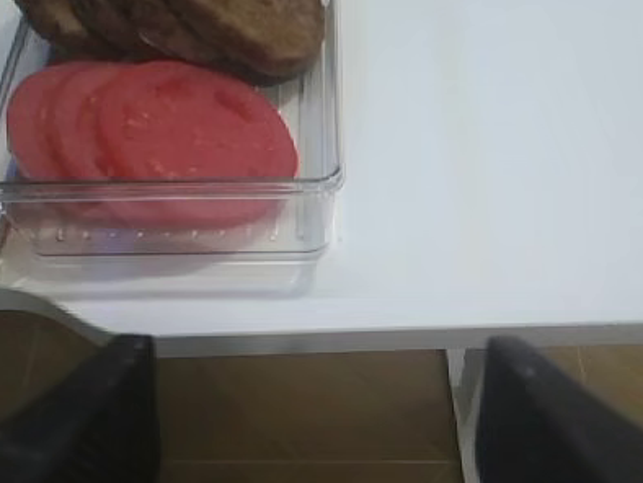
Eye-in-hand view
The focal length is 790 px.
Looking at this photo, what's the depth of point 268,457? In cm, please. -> ~115.1 centimeters
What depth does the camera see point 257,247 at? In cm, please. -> ~32.3 centimeters
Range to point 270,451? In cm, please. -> ~115.7 centimeters
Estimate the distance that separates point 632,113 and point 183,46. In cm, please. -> ~20.5 centimeters
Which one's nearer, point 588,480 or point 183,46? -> point 588,480
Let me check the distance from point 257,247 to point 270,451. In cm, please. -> ~88.8 centimeters
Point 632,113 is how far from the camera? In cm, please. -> ~36.6 centimeters
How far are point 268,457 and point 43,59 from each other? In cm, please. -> ~89.5 centimeters
